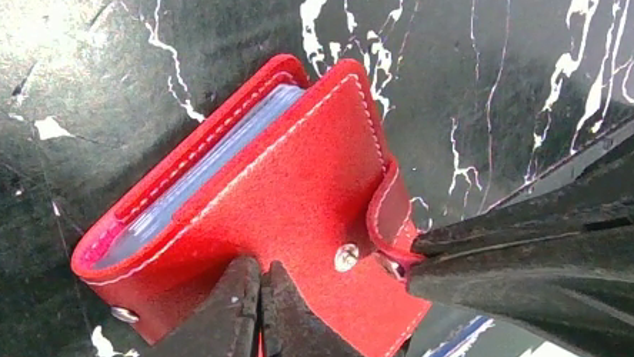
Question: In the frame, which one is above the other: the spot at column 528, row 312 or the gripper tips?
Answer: The gripper tips

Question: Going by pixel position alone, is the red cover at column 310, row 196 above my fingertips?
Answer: Yes

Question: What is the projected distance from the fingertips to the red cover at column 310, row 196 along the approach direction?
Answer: 0.5 in

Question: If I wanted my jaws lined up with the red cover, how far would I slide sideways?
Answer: Right 0.5 in

